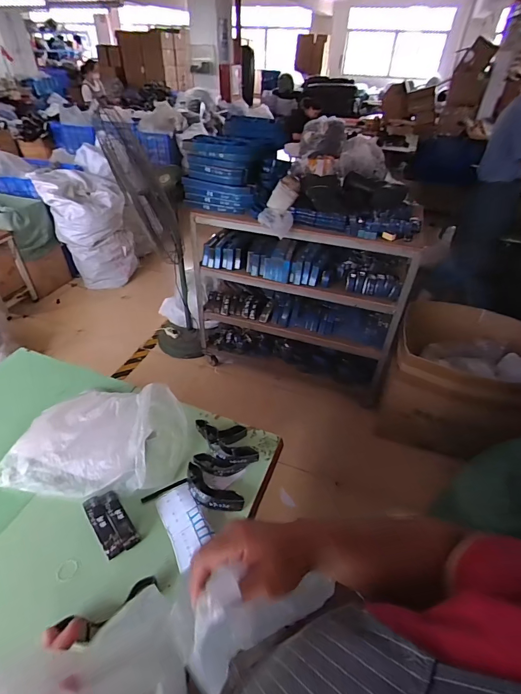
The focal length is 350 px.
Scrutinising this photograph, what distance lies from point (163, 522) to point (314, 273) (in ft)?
4.146

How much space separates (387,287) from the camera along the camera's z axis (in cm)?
164.0

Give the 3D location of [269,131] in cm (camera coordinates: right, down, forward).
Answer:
(4.0, -96.8, 158.7)

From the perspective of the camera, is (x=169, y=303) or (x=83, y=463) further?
(x=169, y=303)

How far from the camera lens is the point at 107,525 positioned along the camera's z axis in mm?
802

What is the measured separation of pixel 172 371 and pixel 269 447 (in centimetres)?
156.7

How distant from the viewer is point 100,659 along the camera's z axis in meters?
0.329

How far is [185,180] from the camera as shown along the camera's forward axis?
170.0 centimetres

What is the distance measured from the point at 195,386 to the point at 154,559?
1727 mm

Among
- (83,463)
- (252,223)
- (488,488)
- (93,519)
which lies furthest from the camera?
(252,223)

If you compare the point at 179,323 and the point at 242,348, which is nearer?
the point at 242,348

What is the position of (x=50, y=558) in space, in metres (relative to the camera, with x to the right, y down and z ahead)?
(-0.470, 0.472, 0.790)

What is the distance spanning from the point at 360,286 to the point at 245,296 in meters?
0.689

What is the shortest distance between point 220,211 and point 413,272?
3.085ft

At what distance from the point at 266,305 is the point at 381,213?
75.7cm

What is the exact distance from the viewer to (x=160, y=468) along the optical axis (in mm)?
962

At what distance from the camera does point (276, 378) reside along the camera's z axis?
230.4 cm

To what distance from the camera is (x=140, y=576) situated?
0.773 m

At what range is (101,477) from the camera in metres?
0.906

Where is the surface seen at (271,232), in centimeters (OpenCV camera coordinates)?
(4.7, -50.1, 154.7)

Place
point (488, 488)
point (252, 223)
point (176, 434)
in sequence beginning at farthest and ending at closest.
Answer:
point (252, 223), point (488, 488), point (176, 434)

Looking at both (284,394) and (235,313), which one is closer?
(235,313)

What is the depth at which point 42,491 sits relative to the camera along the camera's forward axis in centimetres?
90.3
